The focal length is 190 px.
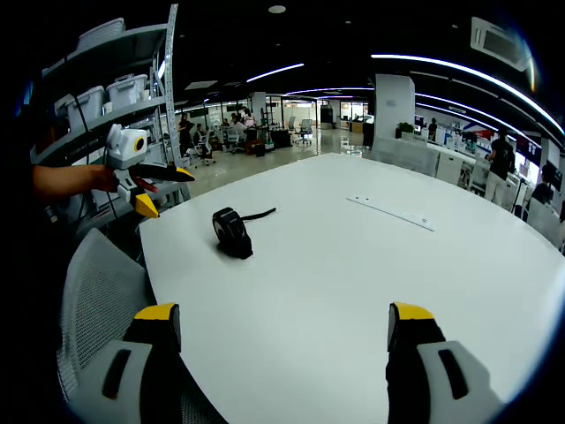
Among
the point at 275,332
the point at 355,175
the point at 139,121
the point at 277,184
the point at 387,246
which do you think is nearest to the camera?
the point at 275,332

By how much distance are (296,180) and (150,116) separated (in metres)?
1.38

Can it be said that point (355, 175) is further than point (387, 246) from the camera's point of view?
Yes

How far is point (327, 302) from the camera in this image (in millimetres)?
264

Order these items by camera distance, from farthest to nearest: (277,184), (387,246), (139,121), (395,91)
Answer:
(395,91), (139,121), (277,184), (387,246)

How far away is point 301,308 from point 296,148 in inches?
198.60

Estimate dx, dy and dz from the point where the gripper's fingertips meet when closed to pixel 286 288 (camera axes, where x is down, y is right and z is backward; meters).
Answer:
(0.055, -0.003, -0.169)

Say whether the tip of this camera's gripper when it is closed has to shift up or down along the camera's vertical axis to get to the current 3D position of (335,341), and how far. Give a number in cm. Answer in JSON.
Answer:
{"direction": "down", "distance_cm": 10.4}

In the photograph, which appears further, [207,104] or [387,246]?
[207,104]

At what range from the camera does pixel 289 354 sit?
7.68 inches

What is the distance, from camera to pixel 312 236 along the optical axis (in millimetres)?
415

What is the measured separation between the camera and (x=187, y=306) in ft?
0.85

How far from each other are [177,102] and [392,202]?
6655 mm

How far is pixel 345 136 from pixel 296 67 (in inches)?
101.87

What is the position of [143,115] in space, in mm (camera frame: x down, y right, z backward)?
(-780, -1079, -940)

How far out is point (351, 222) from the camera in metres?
0.45

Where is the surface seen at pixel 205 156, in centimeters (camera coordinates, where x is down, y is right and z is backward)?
(-156.2, -205.2, -425.4)

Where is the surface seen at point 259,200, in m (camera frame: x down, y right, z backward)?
(-0.058, -0.086, -0.593)

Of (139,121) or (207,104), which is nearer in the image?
(139,121)

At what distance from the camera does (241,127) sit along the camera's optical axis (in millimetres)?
4671

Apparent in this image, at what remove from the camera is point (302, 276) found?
0.32 m

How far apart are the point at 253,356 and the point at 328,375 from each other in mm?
100

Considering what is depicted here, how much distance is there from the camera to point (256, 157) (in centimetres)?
432.2

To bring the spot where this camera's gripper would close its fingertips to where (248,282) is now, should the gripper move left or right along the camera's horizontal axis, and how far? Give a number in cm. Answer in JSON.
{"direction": "left", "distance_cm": 6.9}

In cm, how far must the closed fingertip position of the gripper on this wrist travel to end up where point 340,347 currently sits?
14.7

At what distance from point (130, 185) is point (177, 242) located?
0.723 ft

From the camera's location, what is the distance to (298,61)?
3.60 meters
